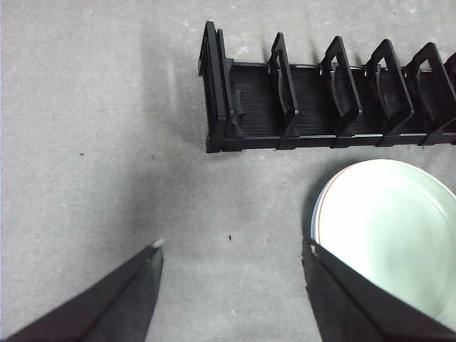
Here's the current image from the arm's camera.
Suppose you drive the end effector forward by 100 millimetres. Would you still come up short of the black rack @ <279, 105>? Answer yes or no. yes
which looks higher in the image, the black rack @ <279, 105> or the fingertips The black rack @ <279, 105> is higher in the image.
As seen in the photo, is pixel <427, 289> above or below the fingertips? Pixel <427, 289> appears below the fingertips in the photo.
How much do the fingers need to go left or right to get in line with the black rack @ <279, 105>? Estimate: 55 millimetres to the right.
